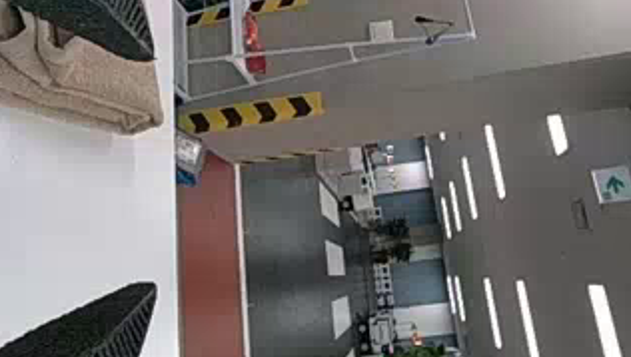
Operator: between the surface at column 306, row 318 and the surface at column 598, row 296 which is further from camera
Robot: the surface at column 306, row 318
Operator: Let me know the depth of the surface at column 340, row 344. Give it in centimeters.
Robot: about 683 cm
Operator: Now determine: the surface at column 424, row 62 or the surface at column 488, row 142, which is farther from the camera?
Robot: the surface at column 488, row 142
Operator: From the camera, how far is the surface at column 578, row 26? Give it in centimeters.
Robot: about 206 cm
